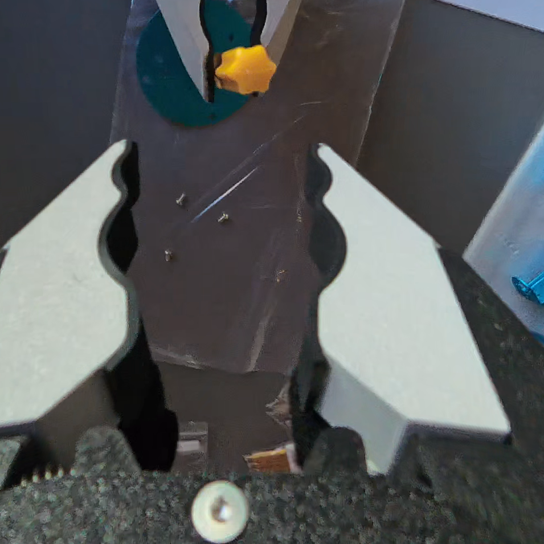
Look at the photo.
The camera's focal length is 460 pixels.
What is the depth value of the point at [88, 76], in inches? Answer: about 10.4 inches
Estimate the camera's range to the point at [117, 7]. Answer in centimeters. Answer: about 25.3 centimeters
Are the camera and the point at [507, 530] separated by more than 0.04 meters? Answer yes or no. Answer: yes
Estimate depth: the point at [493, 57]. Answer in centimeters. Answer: about 33.0 centimeters
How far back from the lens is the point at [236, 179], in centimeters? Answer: about 31.6 centimeters
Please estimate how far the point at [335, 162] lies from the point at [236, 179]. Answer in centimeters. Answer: about 20.4 centimeters
